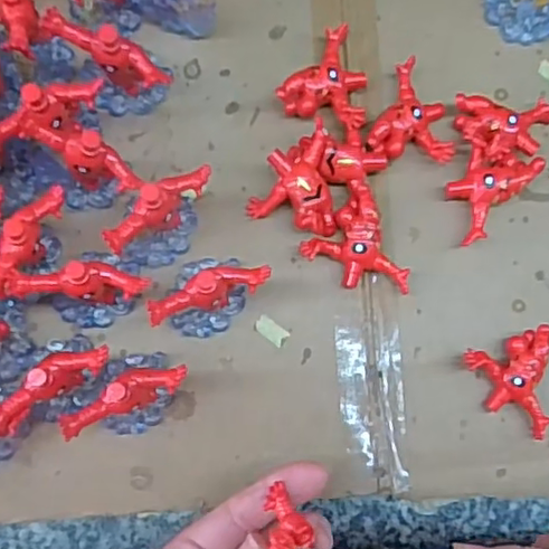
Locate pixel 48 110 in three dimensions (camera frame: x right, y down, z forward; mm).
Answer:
(-88, -62, 284)

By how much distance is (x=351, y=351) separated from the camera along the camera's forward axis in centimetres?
30.3

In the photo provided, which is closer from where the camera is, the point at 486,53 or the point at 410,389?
the point at 410,389

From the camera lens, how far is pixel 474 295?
0.309 m

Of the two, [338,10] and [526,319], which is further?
[338,10]

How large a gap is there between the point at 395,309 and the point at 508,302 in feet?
0.173

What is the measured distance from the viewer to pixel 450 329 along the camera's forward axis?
30.6cm

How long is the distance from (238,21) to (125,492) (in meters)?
0.221

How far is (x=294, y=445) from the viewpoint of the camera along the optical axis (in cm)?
29.6

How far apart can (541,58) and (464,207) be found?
0.272ft

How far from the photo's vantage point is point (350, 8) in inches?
13.40

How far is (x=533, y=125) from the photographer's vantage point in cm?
32.8

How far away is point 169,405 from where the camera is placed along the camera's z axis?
298 millimetres

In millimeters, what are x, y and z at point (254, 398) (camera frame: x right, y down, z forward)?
(-9, 57, 301)

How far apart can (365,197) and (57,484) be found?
18.5cm

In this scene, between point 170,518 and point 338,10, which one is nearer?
point 170,518

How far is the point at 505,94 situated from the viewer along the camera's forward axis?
1.084 ft

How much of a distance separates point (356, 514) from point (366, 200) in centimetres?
14.1

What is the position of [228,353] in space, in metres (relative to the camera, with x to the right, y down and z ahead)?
(-0.020, 0.037, 0.304)

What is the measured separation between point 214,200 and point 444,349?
0.125m

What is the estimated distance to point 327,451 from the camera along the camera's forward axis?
0.296 metres
